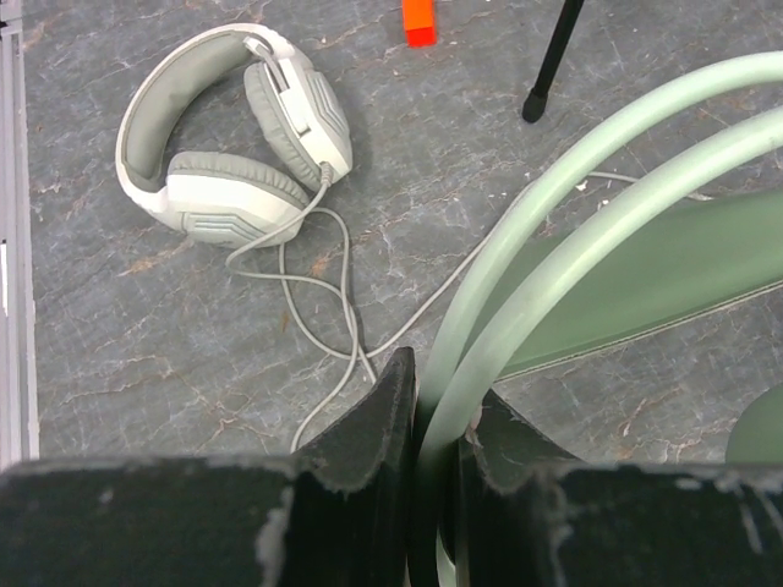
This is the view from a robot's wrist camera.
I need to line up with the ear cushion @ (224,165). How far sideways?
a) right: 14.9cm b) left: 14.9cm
b
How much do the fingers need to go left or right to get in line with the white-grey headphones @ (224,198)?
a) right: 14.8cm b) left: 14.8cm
b
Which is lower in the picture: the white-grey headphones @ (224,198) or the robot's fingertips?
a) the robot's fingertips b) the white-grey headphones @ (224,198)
a
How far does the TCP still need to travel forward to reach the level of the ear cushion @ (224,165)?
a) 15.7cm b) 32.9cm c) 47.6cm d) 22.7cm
d
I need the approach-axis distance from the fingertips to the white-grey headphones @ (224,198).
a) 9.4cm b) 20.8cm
b
